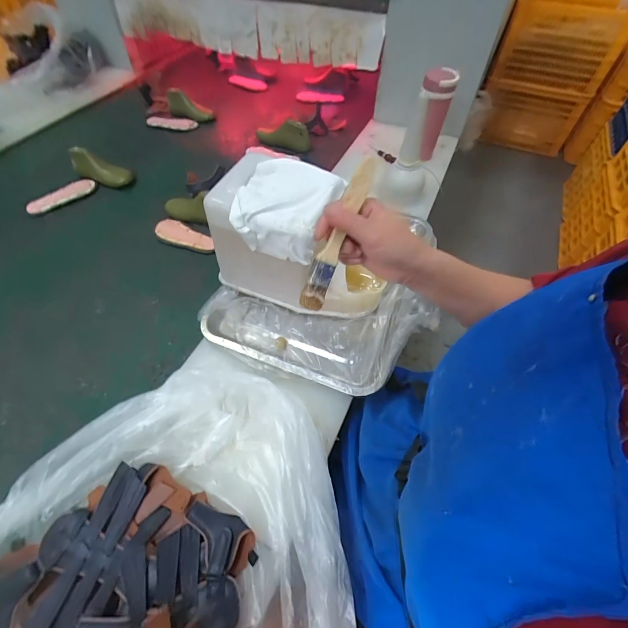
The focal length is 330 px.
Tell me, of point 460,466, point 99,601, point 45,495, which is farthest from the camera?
point 45,495

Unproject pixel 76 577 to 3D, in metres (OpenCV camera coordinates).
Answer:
(-0.234, 0.260, 0.326)

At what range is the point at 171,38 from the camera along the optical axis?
41.99 inches

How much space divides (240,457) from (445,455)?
275mm

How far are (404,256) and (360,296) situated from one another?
0.184 m

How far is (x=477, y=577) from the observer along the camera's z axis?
0.506 ft

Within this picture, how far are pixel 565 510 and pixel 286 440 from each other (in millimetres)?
255

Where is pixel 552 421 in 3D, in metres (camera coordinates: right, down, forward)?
(0.128, 0.058, 0.177)

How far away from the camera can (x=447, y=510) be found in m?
0.187

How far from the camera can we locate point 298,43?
861mm

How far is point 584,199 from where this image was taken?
175.5 centimetres

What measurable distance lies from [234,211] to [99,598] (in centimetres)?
41.6

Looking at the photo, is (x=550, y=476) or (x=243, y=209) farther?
(x=243, y=209)

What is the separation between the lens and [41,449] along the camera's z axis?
46.6 cm

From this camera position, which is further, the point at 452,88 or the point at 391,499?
the point at 452,88

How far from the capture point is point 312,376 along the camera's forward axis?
1.485ft

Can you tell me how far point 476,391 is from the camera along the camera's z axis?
0.236 metres

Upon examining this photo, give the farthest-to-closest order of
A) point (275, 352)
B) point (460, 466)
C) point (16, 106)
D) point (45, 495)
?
point (16, 106) → point (275, 352) → point (45, 495) → point (460, 466)

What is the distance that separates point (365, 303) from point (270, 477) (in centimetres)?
26.8

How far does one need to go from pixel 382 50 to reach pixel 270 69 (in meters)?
0.409

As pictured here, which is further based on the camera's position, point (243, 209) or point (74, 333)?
point (74, 333)

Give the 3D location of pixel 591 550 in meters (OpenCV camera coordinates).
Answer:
(0.107, 0.091, 0.127)

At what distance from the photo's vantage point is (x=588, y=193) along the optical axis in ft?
5.730
